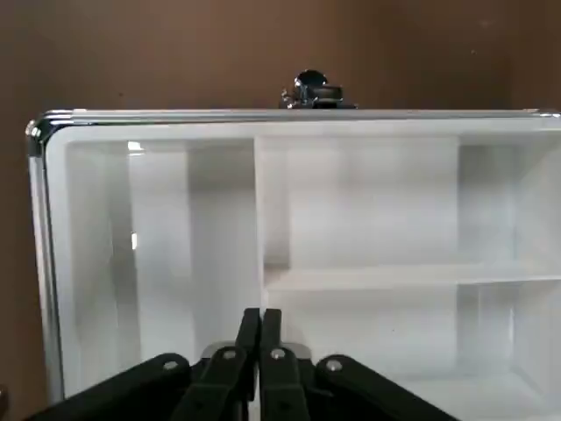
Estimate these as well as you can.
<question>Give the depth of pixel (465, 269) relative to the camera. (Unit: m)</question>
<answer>0.188 metres</answer>
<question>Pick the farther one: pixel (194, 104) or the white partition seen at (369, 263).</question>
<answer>Pixel (194, 104)</answer>
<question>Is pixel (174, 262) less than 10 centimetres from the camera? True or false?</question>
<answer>False</answer>
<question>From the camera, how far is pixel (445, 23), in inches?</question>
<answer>11.0 inches</answer>
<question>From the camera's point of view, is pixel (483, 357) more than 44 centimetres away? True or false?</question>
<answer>False</answer>
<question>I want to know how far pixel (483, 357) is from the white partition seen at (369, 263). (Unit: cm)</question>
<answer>8.7 centimetres</answer>
